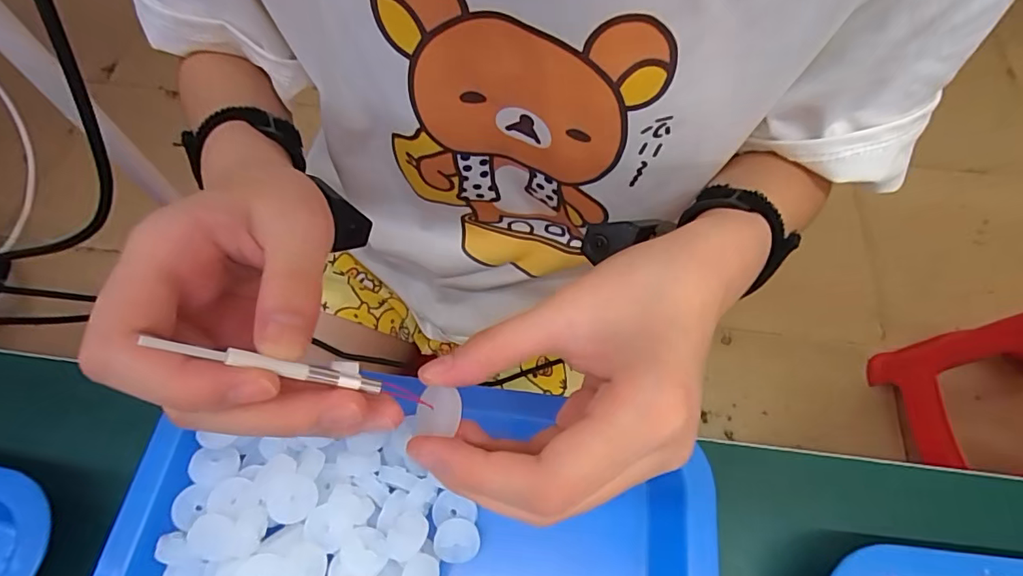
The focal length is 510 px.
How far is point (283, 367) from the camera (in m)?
0.15
